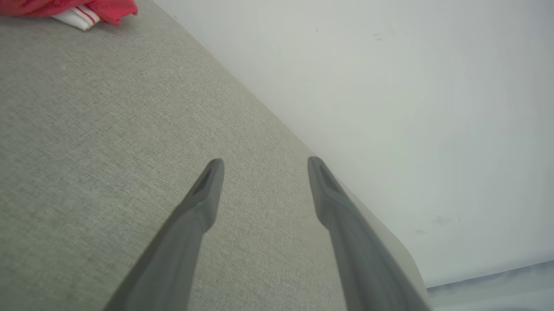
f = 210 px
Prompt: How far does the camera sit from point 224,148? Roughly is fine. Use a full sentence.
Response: The estimated depth of point 224,148 from the camera is 27 centimetres.

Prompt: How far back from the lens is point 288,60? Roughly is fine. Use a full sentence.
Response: In this image, the depth of point 288,60 is roughly 55 centimetres.

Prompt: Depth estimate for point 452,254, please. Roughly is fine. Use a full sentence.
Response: In this image, the depth of point 452,254 is roughly 93 centimetres.

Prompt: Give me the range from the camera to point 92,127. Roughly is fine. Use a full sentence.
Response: Looking through the camera, point 92,127 is about 17 centimetres away.

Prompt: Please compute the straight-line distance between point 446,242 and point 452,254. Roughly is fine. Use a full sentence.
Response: The distance separating point 446,242 and point 452,254 is roughly 12 centimetres.

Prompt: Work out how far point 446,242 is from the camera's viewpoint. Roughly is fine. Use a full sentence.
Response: In this image, the depth of point 446,242 is roughly 88 centimetres.

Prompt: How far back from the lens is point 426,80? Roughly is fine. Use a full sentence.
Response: Point 426,80 lies at roughly 54 centimetres from the camera.

